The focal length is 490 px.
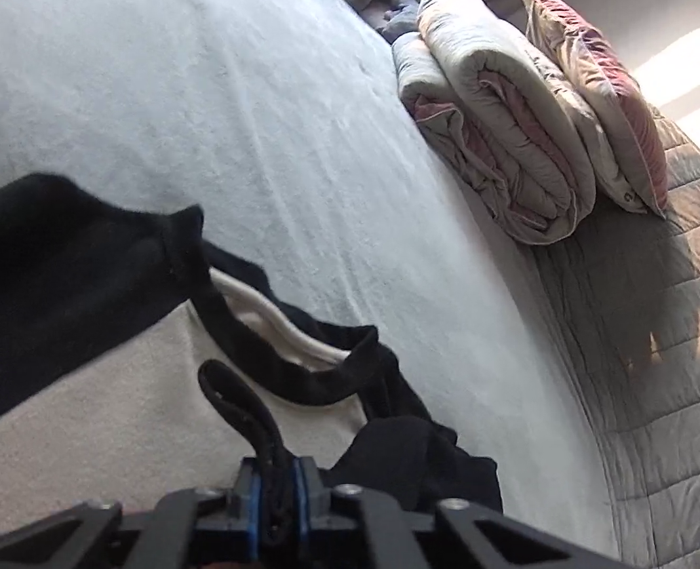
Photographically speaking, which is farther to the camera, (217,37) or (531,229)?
(531,229)

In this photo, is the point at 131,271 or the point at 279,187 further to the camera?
the point at 279,187

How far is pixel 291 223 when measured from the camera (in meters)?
0.346

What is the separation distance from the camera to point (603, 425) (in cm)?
85.5

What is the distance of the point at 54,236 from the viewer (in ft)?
0.567

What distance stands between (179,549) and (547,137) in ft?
3.459

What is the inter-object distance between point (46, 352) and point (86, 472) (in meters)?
0.045

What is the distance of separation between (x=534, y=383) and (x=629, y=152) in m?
0.644

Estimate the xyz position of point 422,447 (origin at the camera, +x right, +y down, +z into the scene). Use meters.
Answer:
(0.034, 0.073, 0.214)

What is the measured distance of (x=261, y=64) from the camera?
0.467m

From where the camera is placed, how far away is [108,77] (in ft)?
0.864

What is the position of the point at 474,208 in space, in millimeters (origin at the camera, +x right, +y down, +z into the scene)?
(239, -148, 915)

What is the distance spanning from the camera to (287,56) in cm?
54.6

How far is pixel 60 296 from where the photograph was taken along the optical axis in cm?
16.5

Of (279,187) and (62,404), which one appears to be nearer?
(62,404)

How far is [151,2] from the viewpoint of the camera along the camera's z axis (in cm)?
36.2

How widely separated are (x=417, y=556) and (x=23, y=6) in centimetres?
35.5

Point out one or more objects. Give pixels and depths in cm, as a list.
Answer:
- black sleeve [255, 415]: 16.2 cm
- grey bed [150, 86]: 29.4 cm
- shirt [72, 415]: 14.6 cm
- folded quilt [498, 147]: 97.5 cm
- pillow [603, 107]: 91.1 cm
